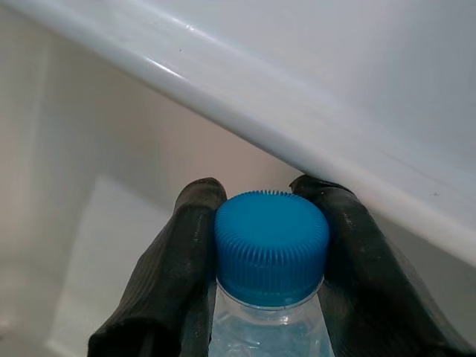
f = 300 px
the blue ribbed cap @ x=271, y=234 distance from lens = 7.1 cm.
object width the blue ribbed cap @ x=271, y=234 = 2.5 cm.
